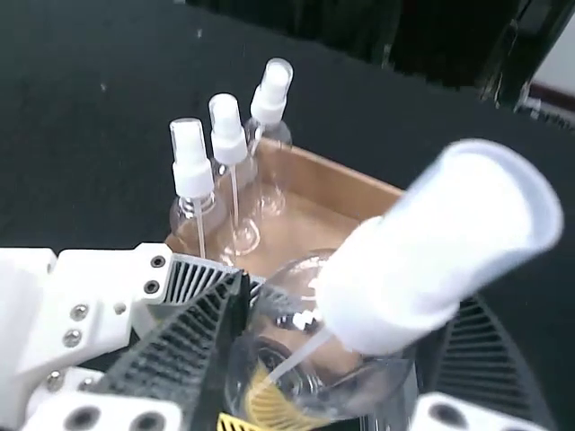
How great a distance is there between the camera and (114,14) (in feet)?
1.841

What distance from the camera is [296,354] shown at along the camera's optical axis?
0.100m

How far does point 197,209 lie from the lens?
0.886ft

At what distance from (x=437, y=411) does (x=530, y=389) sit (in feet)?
0.074

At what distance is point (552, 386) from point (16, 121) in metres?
0.543

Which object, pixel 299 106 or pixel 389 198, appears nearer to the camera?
pixel 389 198

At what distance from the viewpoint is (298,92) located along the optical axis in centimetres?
48.2

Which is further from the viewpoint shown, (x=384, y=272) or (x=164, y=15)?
(x=164, y=15)

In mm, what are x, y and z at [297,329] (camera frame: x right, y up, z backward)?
(4, -29, -101)

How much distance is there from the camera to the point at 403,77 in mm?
506

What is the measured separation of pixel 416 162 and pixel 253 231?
7.38 inches

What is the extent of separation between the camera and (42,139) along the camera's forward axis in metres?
0.423

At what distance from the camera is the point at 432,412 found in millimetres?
73

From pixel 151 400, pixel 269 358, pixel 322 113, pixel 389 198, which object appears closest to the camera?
pixel 151 400

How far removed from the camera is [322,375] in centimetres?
10.1

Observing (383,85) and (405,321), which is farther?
(383,85)

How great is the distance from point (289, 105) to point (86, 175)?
0.228 meters

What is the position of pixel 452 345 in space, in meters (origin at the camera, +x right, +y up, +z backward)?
(0.038, -0.030, -0.092)

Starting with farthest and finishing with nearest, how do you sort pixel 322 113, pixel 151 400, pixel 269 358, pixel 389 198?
1. pixel 322 113
2. pixel 389 198
3. pixel 269 358
4. pixel 151 400

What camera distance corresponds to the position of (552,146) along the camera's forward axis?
441mm

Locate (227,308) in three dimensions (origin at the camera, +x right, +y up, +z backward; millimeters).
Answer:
(-14, -25, -105)

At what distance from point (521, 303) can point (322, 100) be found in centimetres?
29.0

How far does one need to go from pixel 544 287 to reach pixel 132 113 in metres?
0.431
